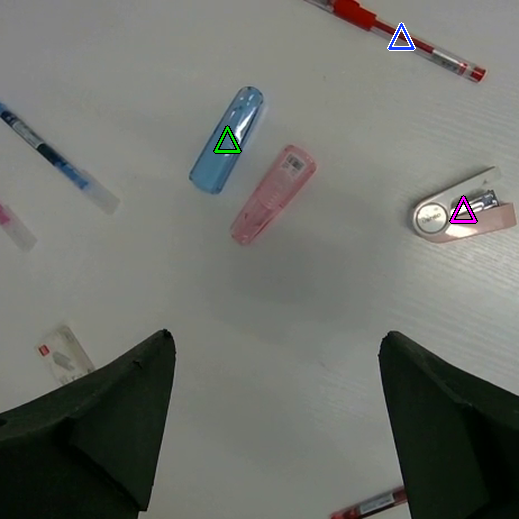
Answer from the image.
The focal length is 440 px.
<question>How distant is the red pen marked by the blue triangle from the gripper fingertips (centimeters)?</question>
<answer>Estimated at 25.3 cm.</answer>
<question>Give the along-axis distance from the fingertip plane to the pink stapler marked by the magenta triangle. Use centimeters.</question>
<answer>About 14.2 cm, forward only.</answer>
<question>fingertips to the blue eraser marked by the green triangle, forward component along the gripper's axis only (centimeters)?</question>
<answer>21.2 cm.</answer>
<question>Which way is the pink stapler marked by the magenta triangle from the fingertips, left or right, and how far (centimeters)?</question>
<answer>Close to 12.2 cm to the right.</answer>
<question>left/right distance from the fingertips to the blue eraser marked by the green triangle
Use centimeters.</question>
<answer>Should be 3.9 cm to the left.</answer>
